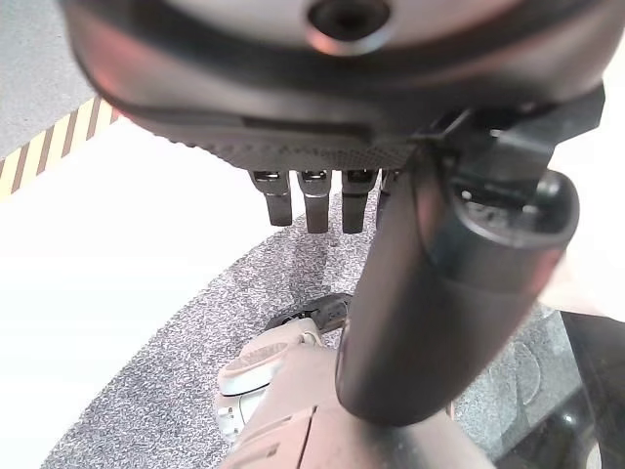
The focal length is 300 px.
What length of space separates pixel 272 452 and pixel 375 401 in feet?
0.171

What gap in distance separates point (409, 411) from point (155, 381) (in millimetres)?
581

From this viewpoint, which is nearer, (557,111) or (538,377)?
(557,111)

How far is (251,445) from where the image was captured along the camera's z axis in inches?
4.51

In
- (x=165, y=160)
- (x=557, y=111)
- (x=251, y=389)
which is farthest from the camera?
(x=165, y=160)

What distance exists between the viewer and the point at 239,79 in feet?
0.158

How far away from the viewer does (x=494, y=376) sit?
589mm

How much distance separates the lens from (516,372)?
59.4 cm

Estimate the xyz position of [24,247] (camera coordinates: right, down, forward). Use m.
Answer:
(-0.548, 0.001, 0.531)

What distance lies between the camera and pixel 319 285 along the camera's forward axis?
1.898ft

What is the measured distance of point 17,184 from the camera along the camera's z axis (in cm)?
55.0

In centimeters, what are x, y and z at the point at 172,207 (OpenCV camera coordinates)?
(-29.9, -7.6, 57.2)

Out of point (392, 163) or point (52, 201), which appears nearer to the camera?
point (392, 163)

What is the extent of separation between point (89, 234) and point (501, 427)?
0.864 meters

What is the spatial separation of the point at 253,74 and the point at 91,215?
664 mm

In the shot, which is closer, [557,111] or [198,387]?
[557,111]

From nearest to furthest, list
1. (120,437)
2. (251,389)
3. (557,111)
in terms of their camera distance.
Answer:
(557,111), (251,389), (120,437)

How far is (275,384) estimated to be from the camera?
0.578 ft

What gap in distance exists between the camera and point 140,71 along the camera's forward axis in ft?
0.156

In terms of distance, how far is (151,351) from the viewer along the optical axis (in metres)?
0.526

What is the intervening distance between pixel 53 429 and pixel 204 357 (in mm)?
264

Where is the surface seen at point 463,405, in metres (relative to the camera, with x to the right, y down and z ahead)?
(0.262, 0.304, 0.570)

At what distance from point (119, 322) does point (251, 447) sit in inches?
21.26
